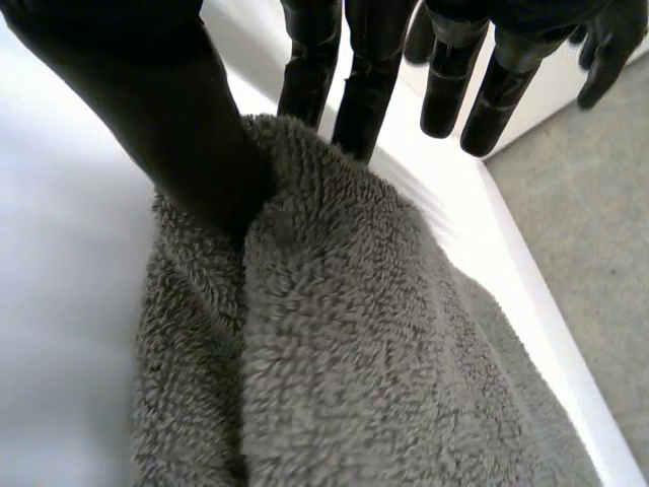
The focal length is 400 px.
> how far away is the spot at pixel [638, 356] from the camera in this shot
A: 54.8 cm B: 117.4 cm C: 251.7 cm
A: 54.8 cm
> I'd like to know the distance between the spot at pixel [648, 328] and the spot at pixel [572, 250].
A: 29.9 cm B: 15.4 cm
B: 15.4 cm
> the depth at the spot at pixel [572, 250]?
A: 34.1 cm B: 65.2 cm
B: 65.2 cm
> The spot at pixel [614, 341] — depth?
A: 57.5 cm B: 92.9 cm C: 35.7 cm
A: 57.5 cm
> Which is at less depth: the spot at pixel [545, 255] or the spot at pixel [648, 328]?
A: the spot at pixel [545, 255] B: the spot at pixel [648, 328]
B: the spot at pixel [648, 328]
